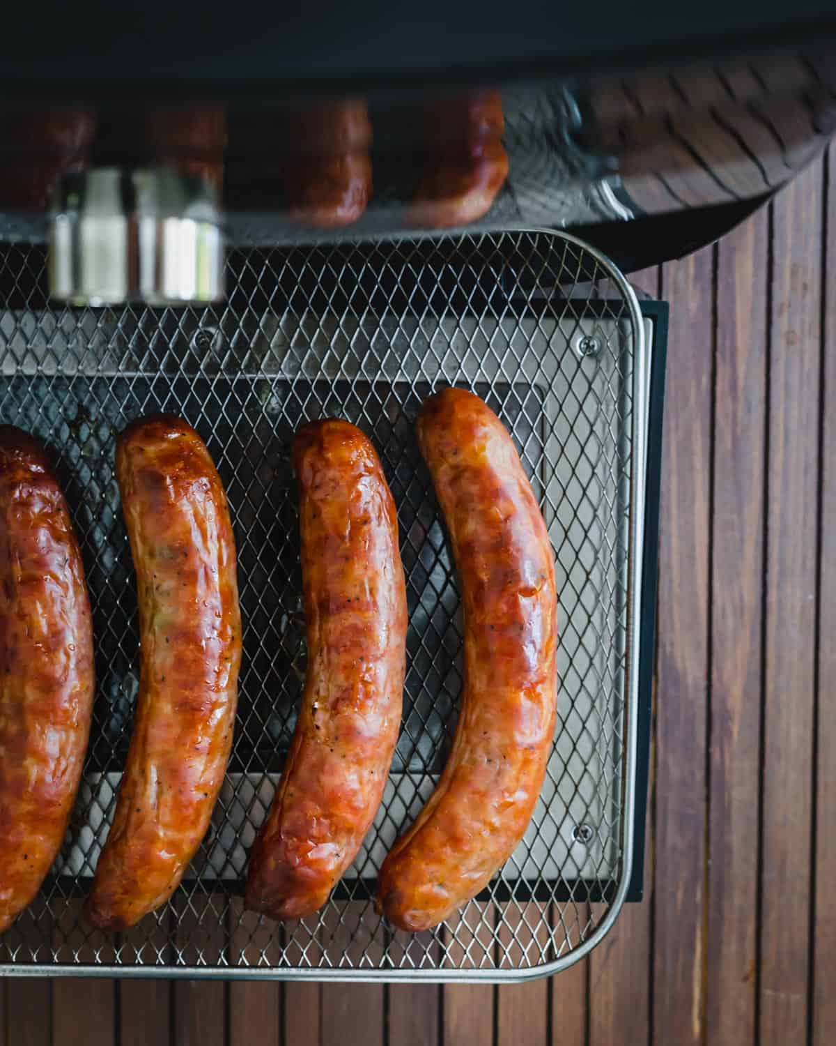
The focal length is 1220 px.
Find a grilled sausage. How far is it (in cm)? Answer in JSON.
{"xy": [490, 669], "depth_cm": 35.6}
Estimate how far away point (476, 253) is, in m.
0.39
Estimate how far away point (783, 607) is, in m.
0.48
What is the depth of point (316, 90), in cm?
16.3
